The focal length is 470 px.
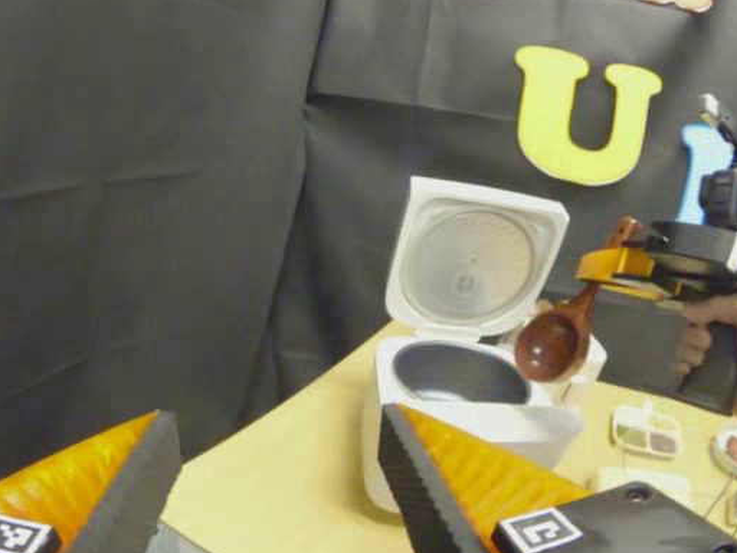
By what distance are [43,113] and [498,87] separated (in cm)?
100.5

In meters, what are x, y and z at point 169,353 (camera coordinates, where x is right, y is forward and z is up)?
(-0.425, 0.926, -0.203)

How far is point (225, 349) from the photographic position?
43.49 inches

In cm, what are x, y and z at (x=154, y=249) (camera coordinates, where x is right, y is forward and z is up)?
(-40.7, 81.1, 5.1)

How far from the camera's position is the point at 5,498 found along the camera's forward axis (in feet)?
0.233

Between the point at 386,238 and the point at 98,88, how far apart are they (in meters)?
0.821

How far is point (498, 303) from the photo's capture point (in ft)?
2.457

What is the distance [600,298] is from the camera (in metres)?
1.059

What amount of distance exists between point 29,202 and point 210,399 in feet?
2.480

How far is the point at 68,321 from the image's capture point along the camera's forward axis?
661 millimetres

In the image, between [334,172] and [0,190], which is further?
[334,172]

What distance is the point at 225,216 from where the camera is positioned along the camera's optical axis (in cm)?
97.7

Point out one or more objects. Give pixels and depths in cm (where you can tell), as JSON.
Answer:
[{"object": "brown wooden spoon", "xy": [553, 343]}, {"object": "white rice cooker", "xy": [488, 415], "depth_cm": 50.4}]

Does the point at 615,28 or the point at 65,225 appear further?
the point at 615,28

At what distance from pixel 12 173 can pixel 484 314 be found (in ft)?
2.559

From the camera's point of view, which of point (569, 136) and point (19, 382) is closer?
point (19, 382)

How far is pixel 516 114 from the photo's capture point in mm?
1038

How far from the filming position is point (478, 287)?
2.411 feet
